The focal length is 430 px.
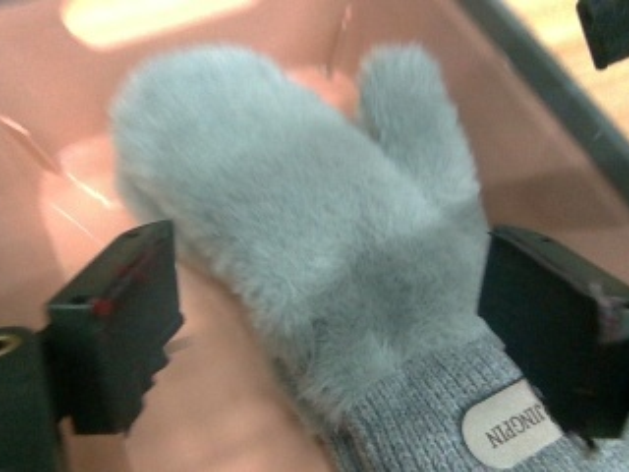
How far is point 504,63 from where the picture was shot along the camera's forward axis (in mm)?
158

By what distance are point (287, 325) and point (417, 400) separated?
0.144 feet

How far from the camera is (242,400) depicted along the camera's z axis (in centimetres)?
16.6

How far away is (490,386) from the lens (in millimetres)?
126

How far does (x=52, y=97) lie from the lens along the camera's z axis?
0.558 ft

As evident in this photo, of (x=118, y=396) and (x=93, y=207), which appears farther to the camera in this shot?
(x=93, y=207)

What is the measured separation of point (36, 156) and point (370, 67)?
14.8 centimetres

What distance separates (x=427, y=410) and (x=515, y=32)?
12.8cm

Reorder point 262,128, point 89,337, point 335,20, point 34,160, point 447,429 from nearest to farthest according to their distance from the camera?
point 89,337
point 447,429
point 262,128
point 34,160
point 335,20

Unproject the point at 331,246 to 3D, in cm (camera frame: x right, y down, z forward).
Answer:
(0.5, 0.3, 13.6)

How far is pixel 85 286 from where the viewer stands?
0.226ft

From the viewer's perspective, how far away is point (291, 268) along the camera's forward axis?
13.2 centimetres

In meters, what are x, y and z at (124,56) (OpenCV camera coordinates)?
(-0.079, -0.075, 0.173)

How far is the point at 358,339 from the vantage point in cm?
13.1

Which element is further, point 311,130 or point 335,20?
point 335,20

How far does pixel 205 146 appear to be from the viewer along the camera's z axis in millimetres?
140

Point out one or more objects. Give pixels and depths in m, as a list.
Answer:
- grey mitten [307, 236]: 0.135 m
